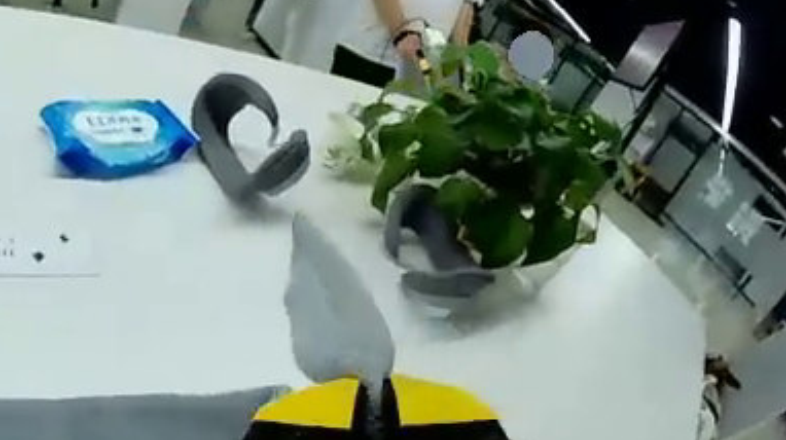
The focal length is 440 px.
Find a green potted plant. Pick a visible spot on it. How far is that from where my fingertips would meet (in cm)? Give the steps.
Where the fingertips would meet: pixel (382, 348), depth ≈ 12.4 cm
Green potted plant: pixel (519, 167), depth ≈ 51.8 cm
Ahead = object depth - fingertip depth = 51.8 - 12.4 = 39.4 cm
Right of the fingertips ≈ 15.9 cm
Down from the fingertips ≈ -6.6 cm
Straight-line distance = √(ahead² + right² + down²) = √(39.4² + 15.9² + (-6.6)²) = 43.0 cm
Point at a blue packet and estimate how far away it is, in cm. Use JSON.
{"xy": [108, 140], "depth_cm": 39.8}
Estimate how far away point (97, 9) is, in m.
1.973
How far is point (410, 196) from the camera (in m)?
0.573
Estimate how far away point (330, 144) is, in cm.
64.1
